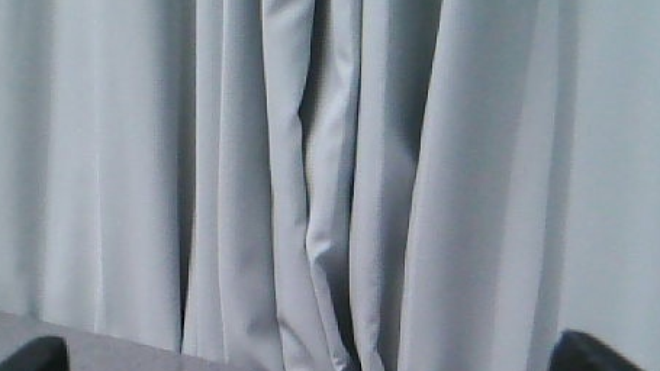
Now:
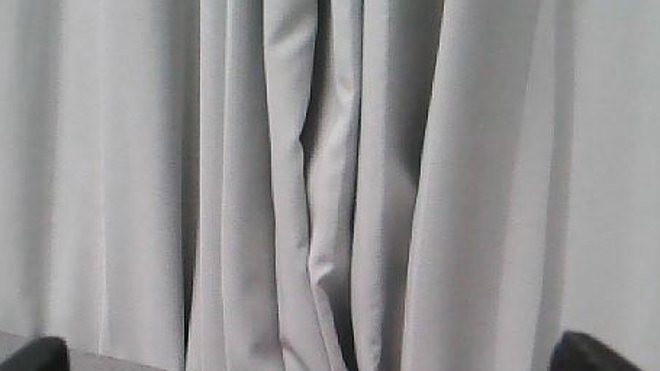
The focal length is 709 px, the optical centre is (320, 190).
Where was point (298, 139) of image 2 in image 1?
[296, 113]
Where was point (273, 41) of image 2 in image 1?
[271, 10]
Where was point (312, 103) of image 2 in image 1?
[310, 77]
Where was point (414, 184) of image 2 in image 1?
[413, 159]
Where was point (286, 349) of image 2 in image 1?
[283, 328]
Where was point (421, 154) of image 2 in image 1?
[421, 129]
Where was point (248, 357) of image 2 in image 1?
[245, 335]
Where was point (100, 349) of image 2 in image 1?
[96, 328]
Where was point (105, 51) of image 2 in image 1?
[98, 24]
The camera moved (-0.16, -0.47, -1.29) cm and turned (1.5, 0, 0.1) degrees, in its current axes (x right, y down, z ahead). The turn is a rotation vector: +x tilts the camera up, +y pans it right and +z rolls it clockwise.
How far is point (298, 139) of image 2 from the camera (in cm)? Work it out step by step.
In image 1: (296, 113)
Lens distortion: small
With the camera's turn undone = (296, 113) rotated by (-1.5, 0, -0.1) degrees = (296, 132)
Disparity in y = 132 - 139 = -7 px, too small to triangulate
Depth by eye ≈ 62.9 cm
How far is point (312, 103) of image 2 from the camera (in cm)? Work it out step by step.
In image 1: (310, 77)
Lens distortion: small
With the camera's turn undone = (310, 77) rotated by (-1.5, 0, -0.1) degrees = (310, 96)
Disparity in y = 96 - 103 = -7 px, too small to triangulate
Depth by eye ≈ 64.0 cm
